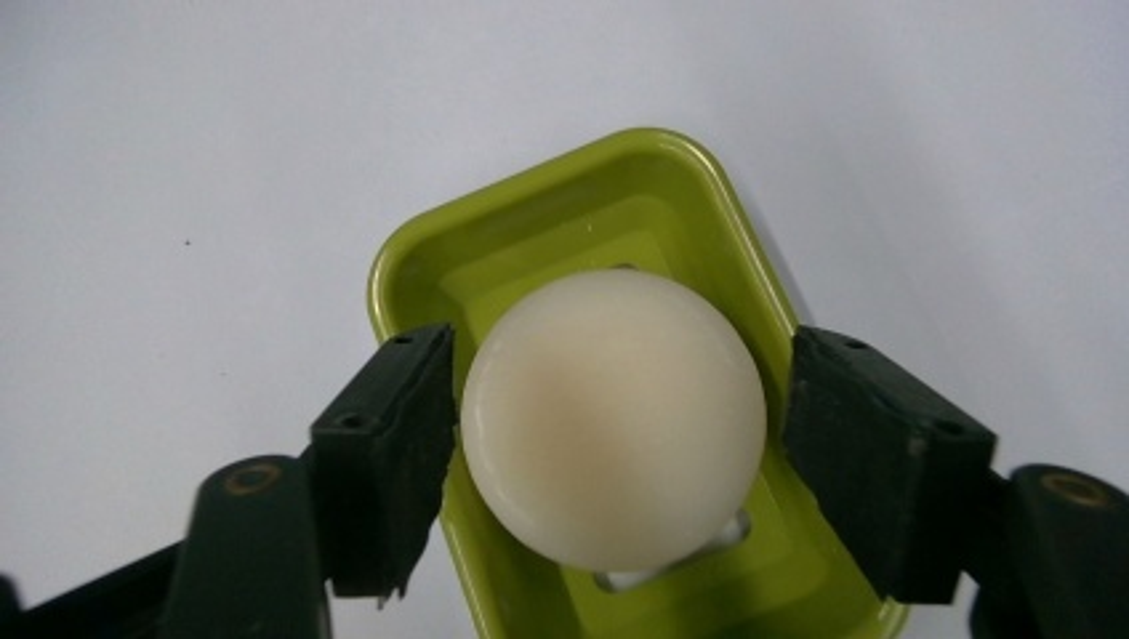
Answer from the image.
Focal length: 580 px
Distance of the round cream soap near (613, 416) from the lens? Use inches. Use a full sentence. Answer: Measured from the camera, the round cream soap near (613, 416) is 3.7 in away.
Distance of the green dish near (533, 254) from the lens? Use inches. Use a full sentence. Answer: Measured from the camera, the green dish near (533, 254) is 6.3 in away.
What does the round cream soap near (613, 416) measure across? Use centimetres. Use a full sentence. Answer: Width-wise, the round cream soap near (613, 416) comes in at 5.3 cm.
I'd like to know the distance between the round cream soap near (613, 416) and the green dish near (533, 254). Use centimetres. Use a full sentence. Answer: A straight line from the round cream soap near (613, 416) to the green dish near (533, 254) would be 7.5 cm long.
